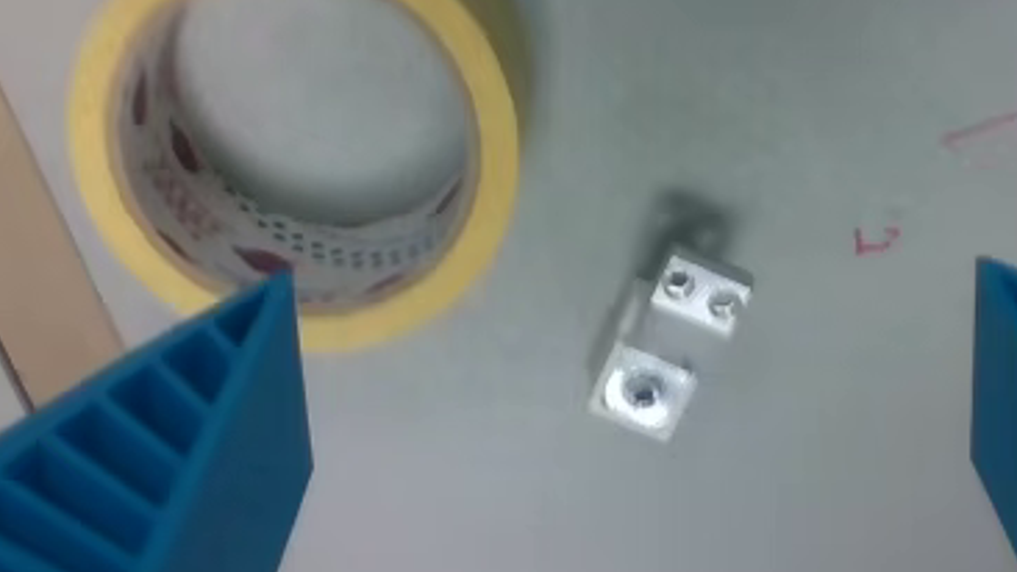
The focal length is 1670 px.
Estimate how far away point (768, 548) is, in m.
0.456
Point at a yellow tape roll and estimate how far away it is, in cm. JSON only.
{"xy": [184, 226], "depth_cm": 38.9}
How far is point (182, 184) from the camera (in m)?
0.400
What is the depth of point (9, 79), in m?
0.416
